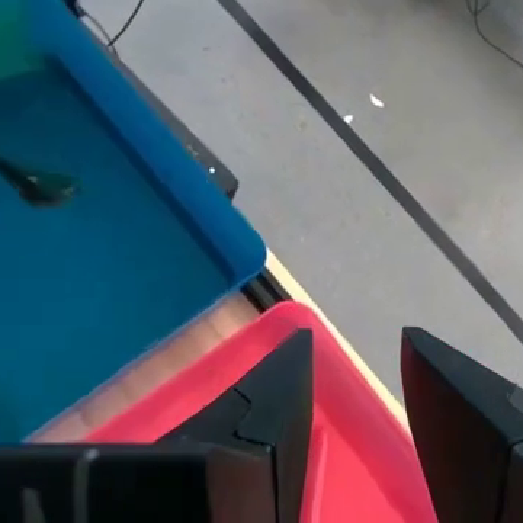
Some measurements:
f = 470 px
required lateral move for the blue tray at <19, 297>: left
the red tray at <365, 478> sideways distance from gripper: 2.1cm right
gripper line to the red tray at <365, 478>, vertical (wrist cam): 19.3cm down
fingertip plane to the red tray at <365, 478>: 15.2cm
